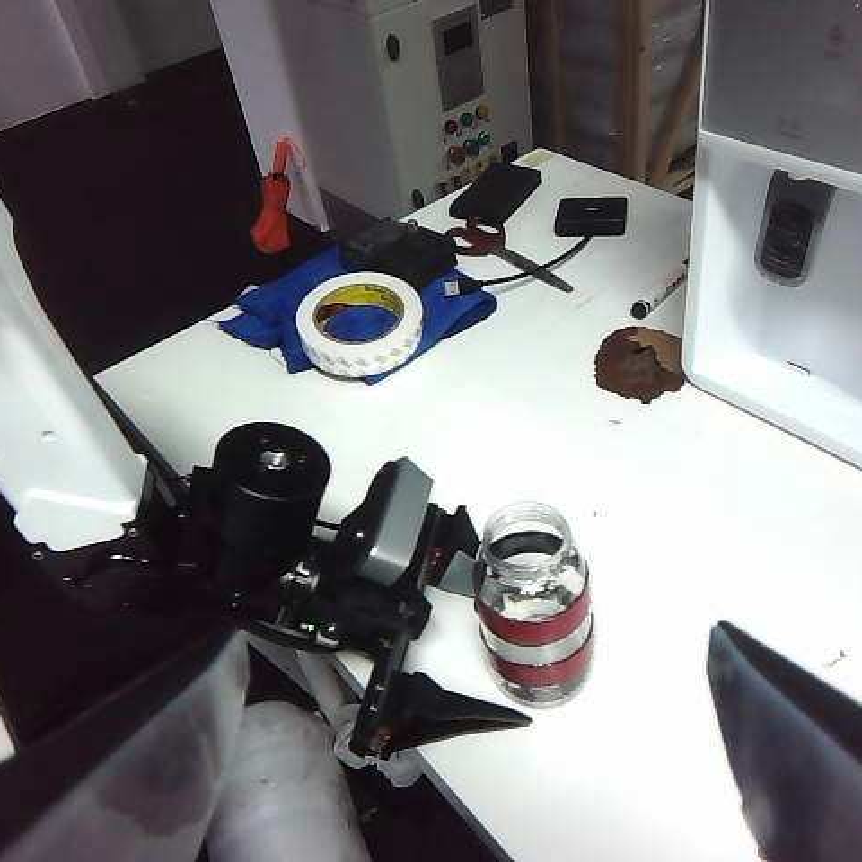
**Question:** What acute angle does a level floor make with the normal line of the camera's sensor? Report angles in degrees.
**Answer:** 42

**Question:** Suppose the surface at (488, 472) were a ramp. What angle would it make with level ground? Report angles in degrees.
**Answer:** 0

